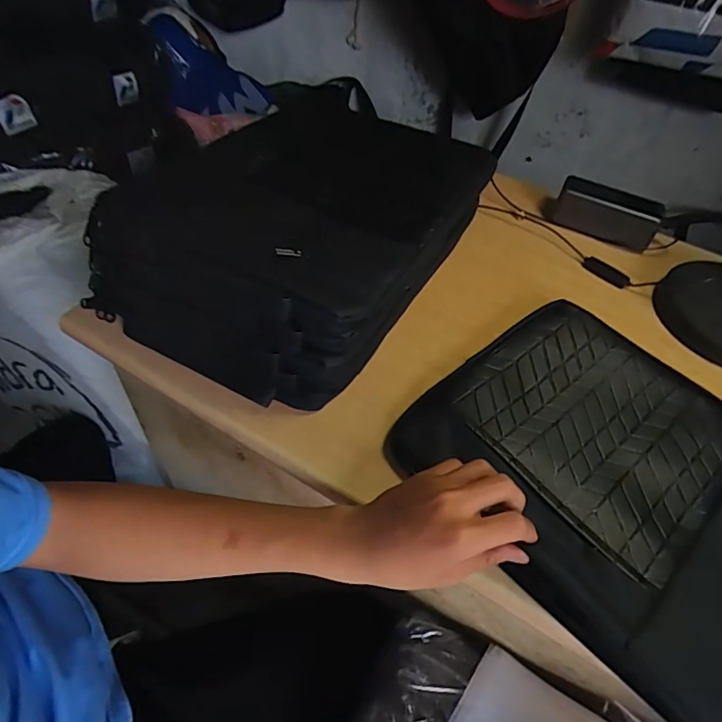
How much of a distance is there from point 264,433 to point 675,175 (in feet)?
3.701

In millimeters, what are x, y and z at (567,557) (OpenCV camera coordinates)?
(148, 141, 353)

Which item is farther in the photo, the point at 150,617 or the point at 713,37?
the point at 713,37

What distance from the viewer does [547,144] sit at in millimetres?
1171

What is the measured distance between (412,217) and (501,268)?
147 millimetres

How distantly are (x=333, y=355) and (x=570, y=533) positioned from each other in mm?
226

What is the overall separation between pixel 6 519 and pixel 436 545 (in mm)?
273

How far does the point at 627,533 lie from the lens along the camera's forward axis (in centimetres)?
37.3

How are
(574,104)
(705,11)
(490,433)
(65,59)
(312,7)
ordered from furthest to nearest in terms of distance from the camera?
(312,7) > (574,104) > (65,59) > (705,11) > (490,433)

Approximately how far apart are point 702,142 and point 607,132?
7.25 inches

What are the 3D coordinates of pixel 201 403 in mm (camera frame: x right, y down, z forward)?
(-142, 37, 437)

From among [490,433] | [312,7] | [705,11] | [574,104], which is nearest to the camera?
[490,433]

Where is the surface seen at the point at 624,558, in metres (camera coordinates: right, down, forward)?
(0.193, 0.145, 0.360)

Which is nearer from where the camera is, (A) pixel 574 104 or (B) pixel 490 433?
(B) pixel 490 433

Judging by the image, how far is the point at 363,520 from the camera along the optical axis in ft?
1.150

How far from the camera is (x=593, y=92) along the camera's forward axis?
102.2cm

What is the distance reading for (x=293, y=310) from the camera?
1.224 feet

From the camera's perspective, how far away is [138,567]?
1.171ft

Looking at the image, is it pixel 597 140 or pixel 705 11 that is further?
pixel 597 140

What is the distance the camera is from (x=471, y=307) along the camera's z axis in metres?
0.541

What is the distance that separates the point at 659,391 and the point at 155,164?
1.089 m

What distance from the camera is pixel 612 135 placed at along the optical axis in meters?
1.093

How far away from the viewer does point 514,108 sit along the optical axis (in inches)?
41.30
